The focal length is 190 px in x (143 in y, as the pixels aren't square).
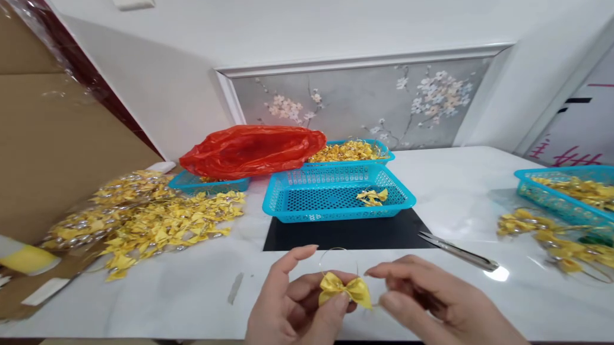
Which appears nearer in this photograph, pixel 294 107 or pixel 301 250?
pixel 301 250

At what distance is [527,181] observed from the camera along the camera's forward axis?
15.00 inches

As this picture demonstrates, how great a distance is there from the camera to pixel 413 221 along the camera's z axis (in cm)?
36.2

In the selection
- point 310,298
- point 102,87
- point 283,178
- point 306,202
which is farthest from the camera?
point 102,87

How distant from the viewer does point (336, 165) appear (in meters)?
0.516

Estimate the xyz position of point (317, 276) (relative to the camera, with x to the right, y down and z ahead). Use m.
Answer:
(0.010, 0.133, 0.181)

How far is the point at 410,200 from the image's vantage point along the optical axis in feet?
1.157

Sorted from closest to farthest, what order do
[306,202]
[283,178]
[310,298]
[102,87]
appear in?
[310,298], [306,202], [283,178], [102,87]

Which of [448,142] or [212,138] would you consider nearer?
[212,138]

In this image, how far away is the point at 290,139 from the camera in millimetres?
544

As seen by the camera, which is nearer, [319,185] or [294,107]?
[319,185]

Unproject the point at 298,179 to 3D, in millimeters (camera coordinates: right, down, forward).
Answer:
(-24, 27, 507)

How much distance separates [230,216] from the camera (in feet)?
1.325

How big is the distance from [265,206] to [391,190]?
268 mm

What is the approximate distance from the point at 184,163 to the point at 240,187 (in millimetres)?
155

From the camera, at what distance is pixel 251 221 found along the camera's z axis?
1.312 ft

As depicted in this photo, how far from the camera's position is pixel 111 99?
1.841 feet

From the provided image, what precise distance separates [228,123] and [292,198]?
1.360 ft

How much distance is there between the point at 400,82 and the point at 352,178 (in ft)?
1.296

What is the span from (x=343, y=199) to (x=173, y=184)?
43.8cm

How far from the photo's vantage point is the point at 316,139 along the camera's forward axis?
19.74 inches

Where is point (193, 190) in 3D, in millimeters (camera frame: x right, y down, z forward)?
(-302, 62, 497)

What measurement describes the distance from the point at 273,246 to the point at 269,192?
0.445 feet
